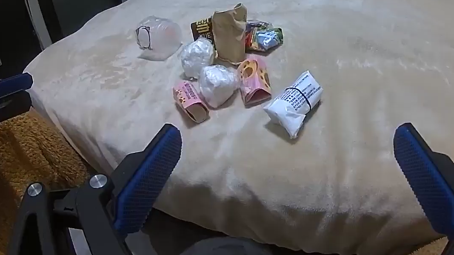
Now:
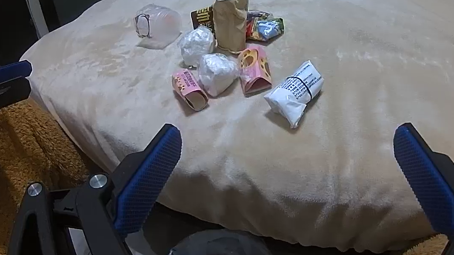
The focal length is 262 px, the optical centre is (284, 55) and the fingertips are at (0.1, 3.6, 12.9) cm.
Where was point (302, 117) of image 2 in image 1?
[301, 127]
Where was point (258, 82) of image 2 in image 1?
[257, 93]
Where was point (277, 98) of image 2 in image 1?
[276, 109]
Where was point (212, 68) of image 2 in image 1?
[211, 80]
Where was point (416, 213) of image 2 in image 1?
[416, 221]
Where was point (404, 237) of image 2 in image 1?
[406, 243]
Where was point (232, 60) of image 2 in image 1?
[232, 72]
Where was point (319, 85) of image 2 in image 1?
[318, 95]
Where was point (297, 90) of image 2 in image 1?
[296, 101]
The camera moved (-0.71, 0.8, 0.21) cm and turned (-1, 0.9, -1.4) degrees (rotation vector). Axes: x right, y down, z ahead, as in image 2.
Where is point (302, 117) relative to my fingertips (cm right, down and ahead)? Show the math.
In image 1: (301, 127)
Lens distortion: small
With the camera's turn undone = (301, 127) rotated by (1, -0.9, 1.4) degrees = (295, 122)
Disparity in x = 295 − 302 = -7 px, too small to triangulate
Estimated depth ≈ 29.6 cm
Right of the camera = (x − centre x) × depth / focal length = (302 − 284) × 29.6 / 262 = 2.0 cm
Down from the camera = (y − centre y) × depth / focal length = (117 − 55) × 29.6 / 262 = 7.0 cm
From the fingertips = (right, down, depth) − fingertips = (2.0, 7.0, 29.6) − (0.1, 3.6, 12.9) = (1.9, 3.4, 16.7) cm
Between the fingers? no
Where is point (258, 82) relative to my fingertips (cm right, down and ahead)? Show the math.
In image 1: (257, 93)
Lens distortion: small
With the camera's turn undone = (257, 93) rotated by (1, -0.9, 1.4) degrees = (252, 88)
Disparity in x = 252 − 258 = -6 px, too small to triangulate
Estimated depth ≈ 33.6 cm
Right of the camera = (x − centre x) × depth / focal length = (258 − 284) × 33.6 / 262 = -3.3 cm
Down from the camera = (y − centre y) × depth / focal length = (82 − 55) × 33.6 / 262 = 3.5 cm
From the fingertips = (right, down, depth) − fingertips = (-3.3, 3.5, 33.6) − (0.1, 3.6, 12.9) = (-3.4, -0.1, 20.7) cm
Between the fingers? no
